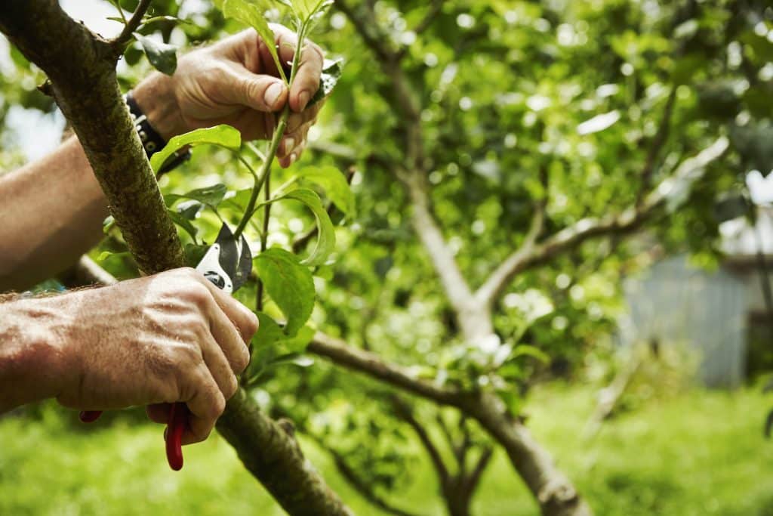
the black wristband z distance from camera = 65.2 cm.
the leaf stem @ (272, 148) distance from viewpoint = 50.8 cm.
d(the pruning shears @ (226, 279), the leaf stem @ (272, 148)) = 7.3 cm.
